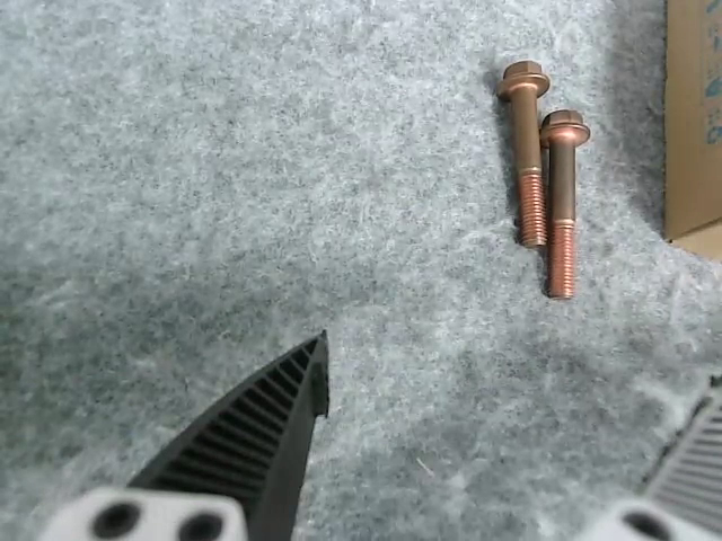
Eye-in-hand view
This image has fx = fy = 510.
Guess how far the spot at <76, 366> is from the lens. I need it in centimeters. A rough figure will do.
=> 15 cm
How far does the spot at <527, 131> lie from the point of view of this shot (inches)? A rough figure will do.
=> 8 in
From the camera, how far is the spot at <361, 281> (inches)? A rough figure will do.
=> 7 in
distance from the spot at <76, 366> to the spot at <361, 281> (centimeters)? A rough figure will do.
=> 9 cm
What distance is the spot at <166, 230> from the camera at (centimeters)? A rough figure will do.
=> 17 cm
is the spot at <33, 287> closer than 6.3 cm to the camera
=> no
